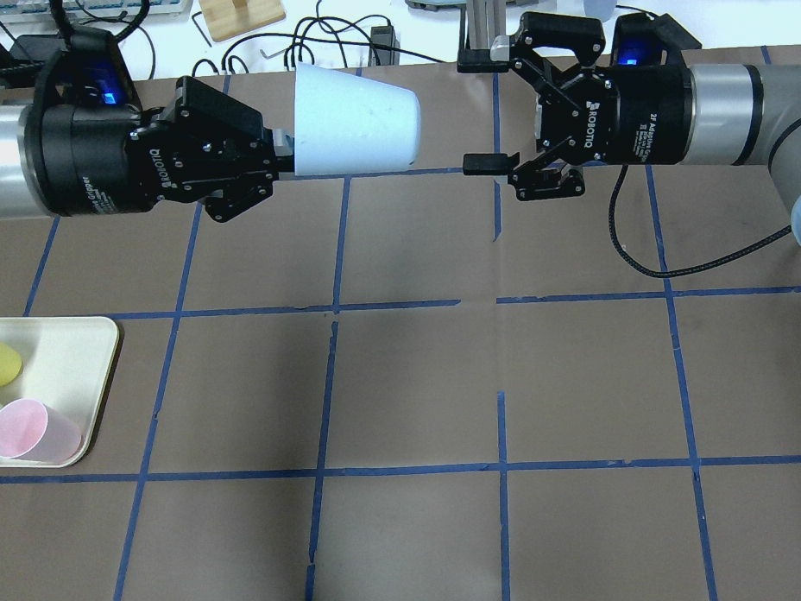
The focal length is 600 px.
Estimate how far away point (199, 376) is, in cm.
86.3
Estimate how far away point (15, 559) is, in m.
0.772
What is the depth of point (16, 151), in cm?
37.8
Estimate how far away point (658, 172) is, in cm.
95.6
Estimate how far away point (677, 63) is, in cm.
45.0
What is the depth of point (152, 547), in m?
0.768
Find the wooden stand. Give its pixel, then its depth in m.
(223, 19), 1.260 m
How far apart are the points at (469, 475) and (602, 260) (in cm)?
36.8
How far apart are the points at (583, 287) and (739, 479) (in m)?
0.329
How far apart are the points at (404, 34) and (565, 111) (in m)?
0.906
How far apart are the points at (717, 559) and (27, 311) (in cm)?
104.1
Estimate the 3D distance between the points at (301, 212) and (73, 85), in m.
0.532
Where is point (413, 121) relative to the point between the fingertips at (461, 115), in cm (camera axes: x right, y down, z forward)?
-3.1, 2.2, -5.4
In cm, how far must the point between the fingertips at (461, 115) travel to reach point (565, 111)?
8.4
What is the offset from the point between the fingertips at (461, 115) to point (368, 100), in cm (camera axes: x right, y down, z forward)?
-6.1, 1.0, -6.2
